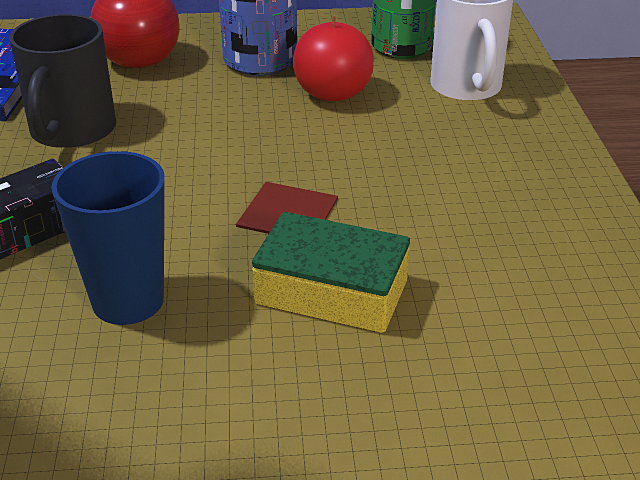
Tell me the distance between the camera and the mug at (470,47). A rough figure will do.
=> 82 cm.
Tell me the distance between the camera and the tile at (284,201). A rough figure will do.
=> 72 cm.
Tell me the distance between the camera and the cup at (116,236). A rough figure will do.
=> 56 cm.
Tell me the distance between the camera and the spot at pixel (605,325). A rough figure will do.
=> 61 cm.
